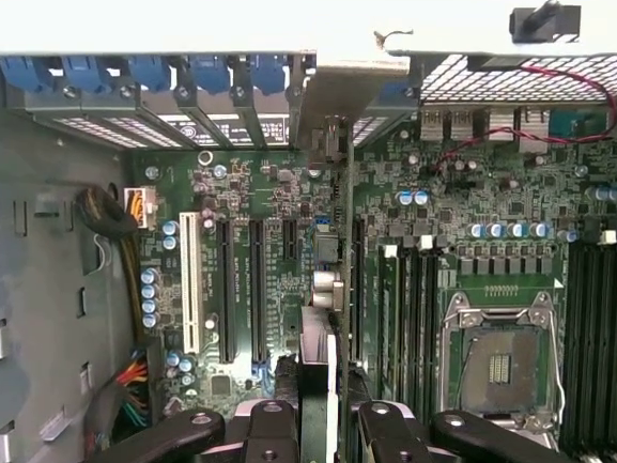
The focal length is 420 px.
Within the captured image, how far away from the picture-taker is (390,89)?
0.152 m

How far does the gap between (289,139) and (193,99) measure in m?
0.086

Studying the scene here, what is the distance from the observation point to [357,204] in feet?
0.873

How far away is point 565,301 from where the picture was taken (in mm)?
276

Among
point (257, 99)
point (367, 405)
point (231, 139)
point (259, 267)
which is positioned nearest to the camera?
point (367, 405)

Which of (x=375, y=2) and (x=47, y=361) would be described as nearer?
(x=375, y=2)

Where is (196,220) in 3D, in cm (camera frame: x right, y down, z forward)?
(-6.7, -0.6, 25.1)

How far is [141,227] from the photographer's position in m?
0.239

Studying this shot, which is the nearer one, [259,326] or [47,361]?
[47,361]

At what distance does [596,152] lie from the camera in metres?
0.272

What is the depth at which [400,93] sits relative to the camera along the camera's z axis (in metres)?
0.154

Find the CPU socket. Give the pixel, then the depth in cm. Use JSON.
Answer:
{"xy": [503, 369], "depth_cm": 27.5}

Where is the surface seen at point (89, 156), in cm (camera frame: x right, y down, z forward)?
(-11.3, -3.8, 21.3)

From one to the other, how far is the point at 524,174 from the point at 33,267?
0.898 feet

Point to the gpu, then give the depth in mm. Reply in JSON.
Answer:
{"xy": [319, 358], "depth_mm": 130}

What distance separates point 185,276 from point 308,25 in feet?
0.578

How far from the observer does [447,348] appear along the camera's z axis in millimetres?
272

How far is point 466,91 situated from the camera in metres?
0.210

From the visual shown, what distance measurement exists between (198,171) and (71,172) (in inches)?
3.10

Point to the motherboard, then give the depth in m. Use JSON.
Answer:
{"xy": [267, 198], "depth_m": 0.263}
